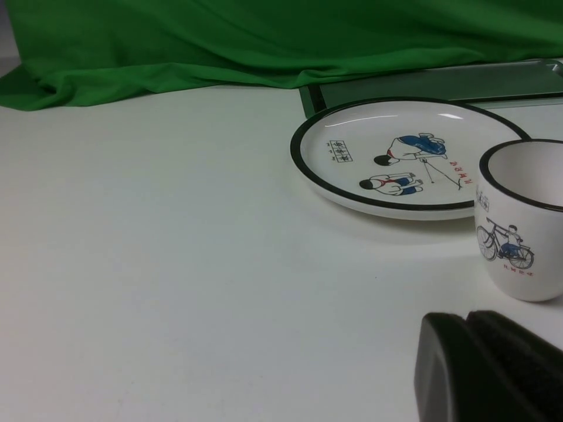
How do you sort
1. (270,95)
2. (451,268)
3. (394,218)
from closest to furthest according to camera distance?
(451,268), (394,218), (270,95)

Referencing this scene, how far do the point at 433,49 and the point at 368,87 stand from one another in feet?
0.308

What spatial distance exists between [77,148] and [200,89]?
6.70 inches

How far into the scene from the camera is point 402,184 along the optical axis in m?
0.410

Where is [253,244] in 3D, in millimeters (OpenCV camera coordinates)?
(-19, 23, 366)

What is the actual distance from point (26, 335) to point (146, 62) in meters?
0.386

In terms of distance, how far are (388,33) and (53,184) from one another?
398 mm

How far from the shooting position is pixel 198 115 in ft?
1.798

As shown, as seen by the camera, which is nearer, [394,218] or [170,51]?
[394,218]

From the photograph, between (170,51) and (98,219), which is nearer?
(98,219)

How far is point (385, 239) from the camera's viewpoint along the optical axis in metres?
0.365

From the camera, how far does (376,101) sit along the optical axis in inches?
19.74

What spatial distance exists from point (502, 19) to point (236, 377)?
52.3cm

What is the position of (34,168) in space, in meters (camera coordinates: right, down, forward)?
(-0.222, -0.038, 0.468)

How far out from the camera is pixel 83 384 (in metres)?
0.272

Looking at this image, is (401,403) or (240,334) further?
(240,334)

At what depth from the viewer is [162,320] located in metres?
0.308

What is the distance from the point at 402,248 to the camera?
356mm

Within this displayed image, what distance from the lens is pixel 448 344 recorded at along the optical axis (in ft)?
0.334

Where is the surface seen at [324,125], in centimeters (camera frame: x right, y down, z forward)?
(3.8, -7.7, 47.8)

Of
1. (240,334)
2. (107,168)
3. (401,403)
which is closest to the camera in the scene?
(401,403)

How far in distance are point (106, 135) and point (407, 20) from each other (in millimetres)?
353

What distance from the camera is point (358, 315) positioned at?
0.307 meters
